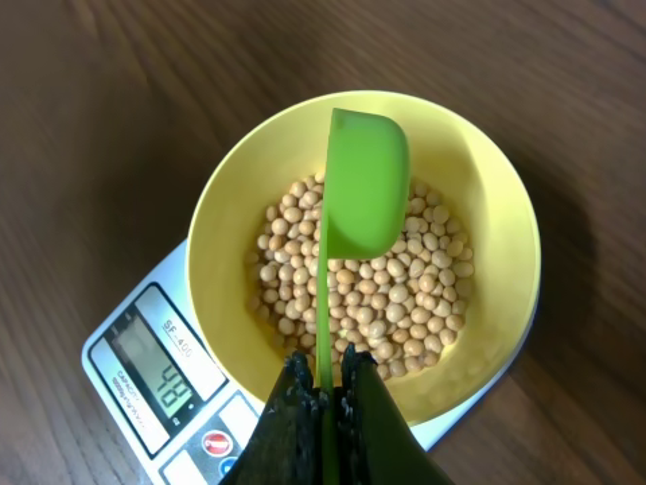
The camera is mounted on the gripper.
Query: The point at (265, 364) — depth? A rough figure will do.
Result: 6 in
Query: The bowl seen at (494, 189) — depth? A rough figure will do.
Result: 6 in
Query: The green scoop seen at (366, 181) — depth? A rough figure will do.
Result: 5 in
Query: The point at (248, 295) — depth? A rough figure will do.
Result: 7 in
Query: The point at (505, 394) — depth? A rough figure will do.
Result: 8 in
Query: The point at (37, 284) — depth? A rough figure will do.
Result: 10 in
